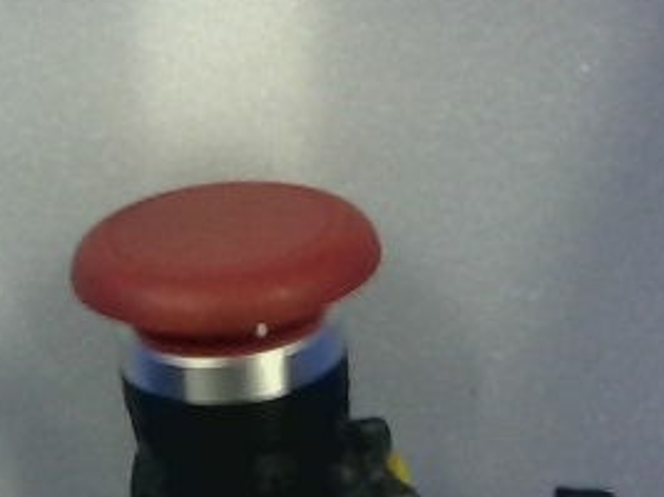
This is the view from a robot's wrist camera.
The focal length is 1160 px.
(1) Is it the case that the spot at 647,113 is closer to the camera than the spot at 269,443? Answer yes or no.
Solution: no
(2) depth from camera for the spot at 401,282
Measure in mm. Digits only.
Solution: 176
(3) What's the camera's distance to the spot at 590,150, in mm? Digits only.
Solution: 174
